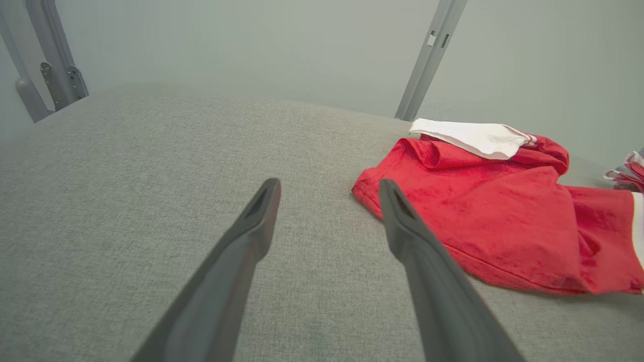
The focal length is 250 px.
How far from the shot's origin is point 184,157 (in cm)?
25.6

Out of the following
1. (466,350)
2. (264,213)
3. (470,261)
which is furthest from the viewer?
(470,261)

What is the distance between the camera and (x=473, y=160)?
29.8 cm

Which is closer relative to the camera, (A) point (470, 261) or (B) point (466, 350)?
(B) point (466, 350)

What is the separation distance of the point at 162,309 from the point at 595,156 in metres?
1.40

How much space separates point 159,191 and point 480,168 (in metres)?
0.35

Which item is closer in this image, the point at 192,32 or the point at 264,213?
the point at 264,213

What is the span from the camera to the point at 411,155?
0.31 m

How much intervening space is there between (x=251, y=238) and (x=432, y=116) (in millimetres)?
843

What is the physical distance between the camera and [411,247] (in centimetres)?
7.5

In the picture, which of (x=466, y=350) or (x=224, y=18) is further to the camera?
(x=224, y=18)

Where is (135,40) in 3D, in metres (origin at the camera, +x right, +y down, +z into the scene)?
(-0.496, -0.352, 0.633)

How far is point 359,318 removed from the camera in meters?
0.17

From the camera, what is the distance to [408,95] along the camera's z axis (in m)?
0.75

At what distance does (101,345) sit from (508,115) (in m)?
1.05

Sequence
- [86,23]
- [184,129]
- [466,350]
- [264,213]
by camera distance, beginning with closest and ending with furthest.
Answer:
[466,350]
[264,213]
[184,129]
[86,23]

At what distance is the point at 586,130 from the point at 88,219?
1.32 m

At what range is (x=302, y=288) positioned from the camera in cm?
17.7

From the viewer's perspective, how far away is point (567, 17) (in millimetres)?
623

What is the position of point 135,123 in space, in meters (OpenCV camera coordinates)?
(-0.226, -0.059, 0.293)

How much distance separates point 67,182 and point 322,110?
33.7 cm

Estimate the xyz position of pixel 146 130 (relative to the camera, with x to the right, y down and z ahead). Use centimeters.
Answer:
(-20.5, -4.9, 28.4)

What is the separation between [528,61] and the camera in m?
0.70
